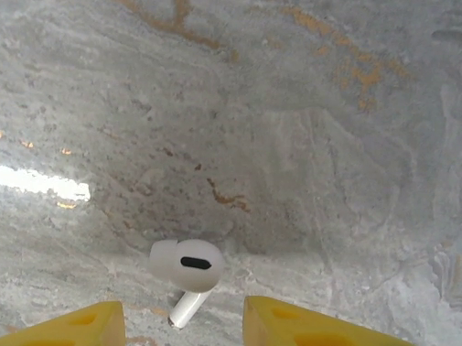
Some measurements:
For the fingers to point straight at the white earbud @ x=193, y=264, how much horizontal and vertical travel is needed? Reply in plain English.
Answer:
0.1 in to the right and 0.2 in up to line up with the white earbud @ x=193, y=264.
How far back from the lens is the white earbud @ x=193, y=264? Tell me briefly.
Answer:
Approximately 4.1 in.
